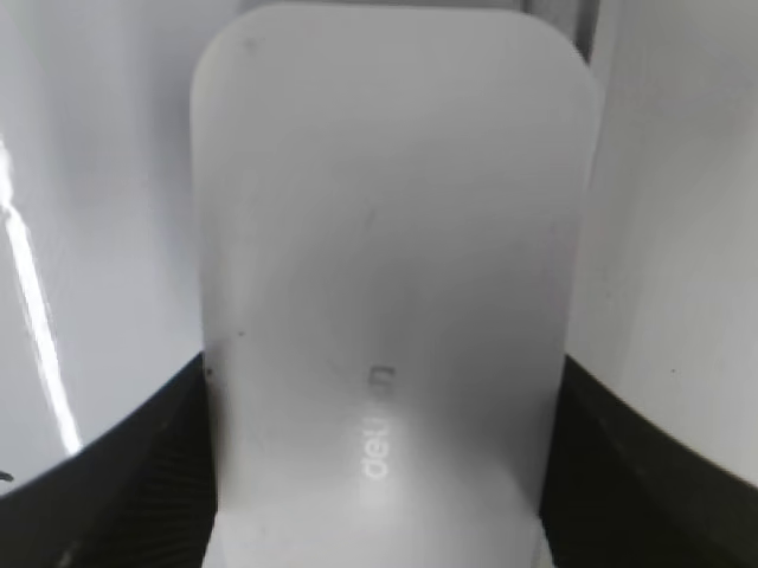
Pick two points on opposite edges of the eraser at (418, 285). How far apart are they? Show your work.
Physical span: about 5.9 cm
Endpoints: (201, 285), (571, 285)
Apparent span = 571 - 201 = 370 px
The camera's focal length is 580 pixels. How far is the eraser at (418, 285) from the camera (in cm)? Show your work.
Depth = focal length * physical span / apparent span = 580 * 5.9 / 370 = 9.2 cm
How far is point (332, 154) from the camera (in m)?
0.087
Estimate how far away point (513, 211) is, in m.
0.088
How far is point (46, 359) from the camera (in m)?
0.148
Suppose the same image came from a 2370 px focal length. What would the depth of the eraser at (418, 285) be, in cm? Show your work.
Depth = focal length * physical span / apparent span = 2370 * 5.9 / 370 = 37.8 cm
